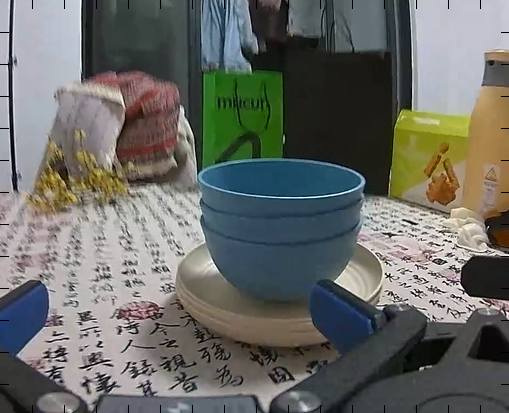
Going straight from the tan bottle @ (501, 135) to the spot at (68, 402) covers 75 cm.
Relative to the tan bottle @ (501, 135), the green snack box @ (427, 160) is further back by 22 cm.
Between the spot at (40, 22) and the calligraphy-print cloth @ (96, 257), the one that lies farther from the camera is the spot at (40, 22).
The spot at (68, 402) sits 6 cm from the camera.
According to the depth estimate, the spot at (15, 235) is 58 cm from the camera.
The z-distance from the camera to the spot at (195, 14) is 235 cm.
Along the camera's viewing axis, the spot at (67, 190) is 73 cm out.
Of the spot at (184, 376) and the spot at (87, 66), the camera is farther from the spot at (87, 66).
